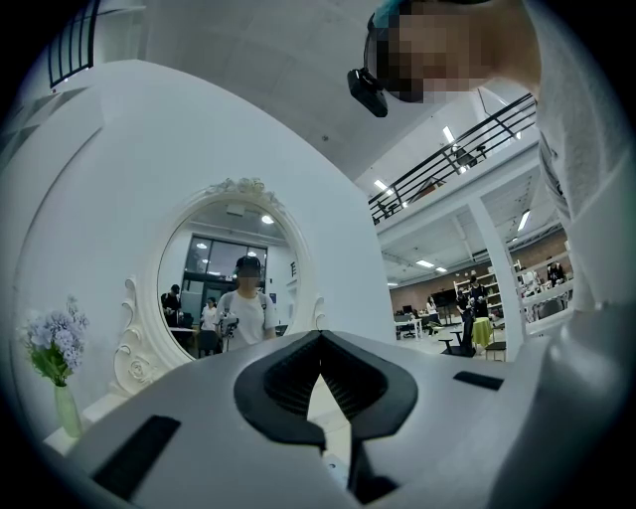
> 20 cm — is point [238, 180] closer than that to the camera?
no
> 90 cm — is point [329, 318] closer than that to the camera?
yes
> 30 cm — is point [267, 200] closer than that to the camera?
no
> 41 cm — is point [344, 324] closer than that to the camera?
no
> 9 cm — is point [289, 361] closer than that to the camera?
yes
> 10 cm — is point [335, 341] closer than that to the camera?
yes
